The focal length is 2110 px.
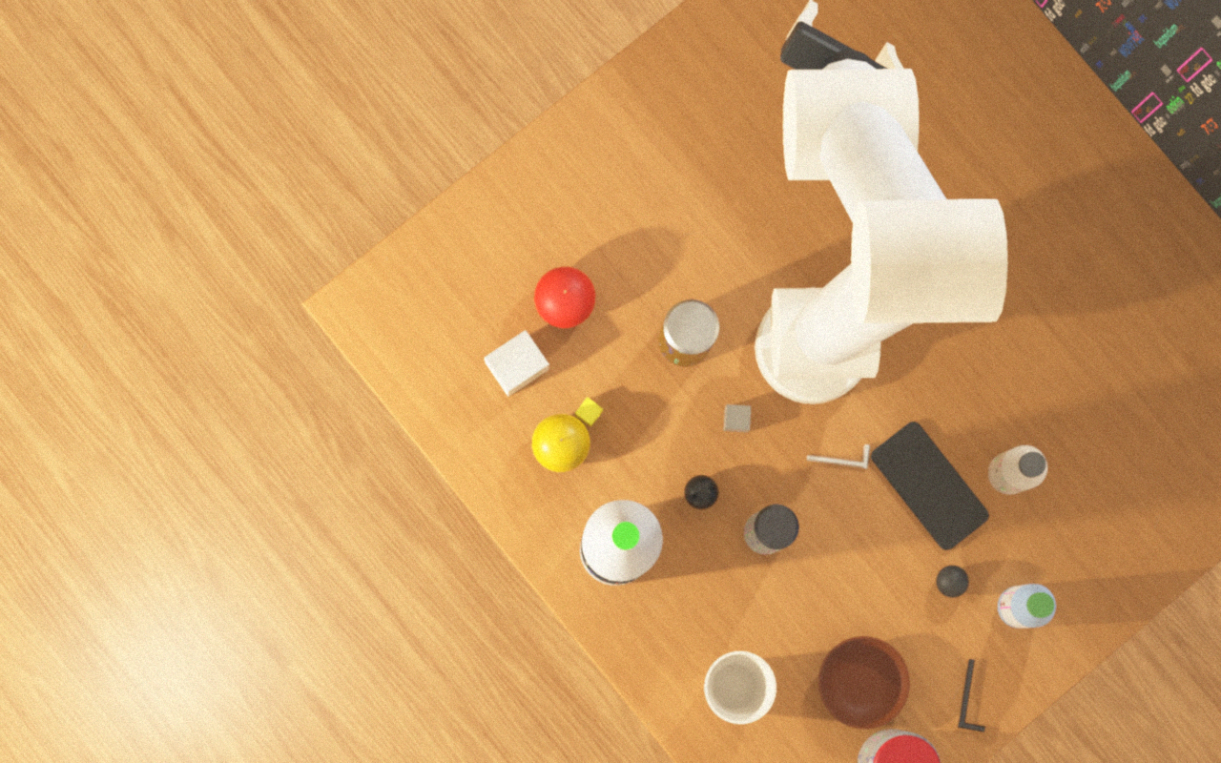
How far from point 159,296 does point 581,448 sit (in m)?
1.179

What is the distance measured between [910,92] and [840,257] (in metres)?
0.641

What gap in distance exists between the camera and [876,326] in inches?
79.82

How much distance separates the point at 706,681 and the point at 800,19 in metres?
0.790

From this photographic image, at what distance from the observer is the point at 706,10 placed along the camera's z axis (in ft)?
8.774

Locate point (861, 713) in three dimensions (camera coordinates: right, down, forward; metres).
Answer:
(0.305, 0.403, 2.560)

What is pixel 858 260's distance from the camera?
1.844 metres

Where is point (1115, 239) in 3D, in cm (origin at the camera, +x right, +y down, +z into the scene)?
(63.5, -17.8, 265.4)

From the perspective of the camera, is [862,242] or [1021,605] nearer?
[862,242]

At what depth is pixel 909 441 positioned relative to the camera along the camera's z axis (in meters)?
2.605

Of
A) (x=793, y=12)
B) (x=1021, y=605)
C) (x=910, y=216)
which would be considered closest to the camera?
(x=910, y=216)

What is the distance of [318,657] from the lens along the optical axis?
133.71 inches

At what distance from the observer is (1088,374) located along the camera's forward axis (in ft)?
8.631

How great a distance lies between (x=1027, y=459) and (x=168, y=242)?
160.3 cm

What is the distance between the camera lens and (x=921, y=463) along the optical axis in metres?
2.602

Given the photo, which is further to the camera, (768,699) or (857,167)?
(768,699)

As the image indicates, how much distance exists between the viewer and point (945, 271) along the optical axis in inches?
70.25
